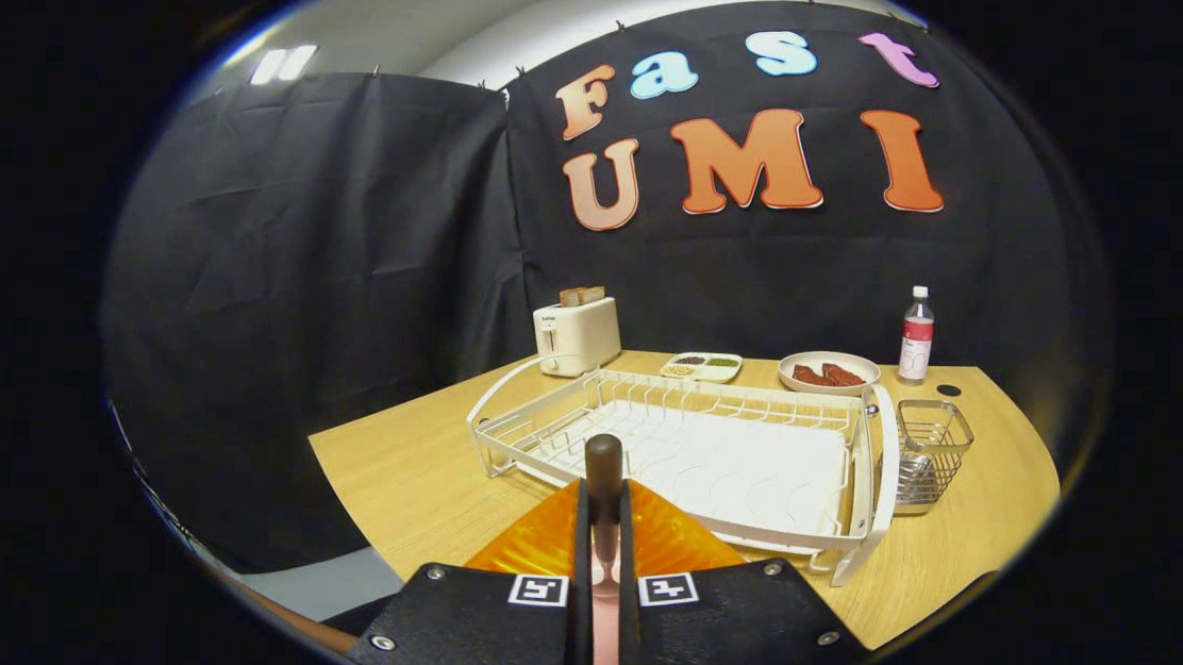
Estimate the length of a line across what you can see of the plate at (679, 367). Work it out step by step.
Actual size ≈ 14.8 cm
Edge pixels: (664, 364), (739, 369)
Size in the image = √((739 - 664)² + (369 - 364)²) = 75 px
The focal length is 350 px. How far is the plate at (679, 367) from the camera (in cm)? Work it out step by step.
Distance from the camera = focal length × actual size / size in the image = 350 × 14.8 / 75 = 69.1 cm
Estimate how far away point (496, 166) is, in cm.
106.8
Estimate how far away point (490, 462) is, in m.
0.380
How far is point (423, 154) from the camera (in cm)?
89.2
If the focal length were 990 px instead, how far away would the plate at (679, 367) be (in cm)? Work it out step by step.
Distance from the camera = focal length × actual size / size in the image = 990 × 14.8 / 75 = 195.4 cm
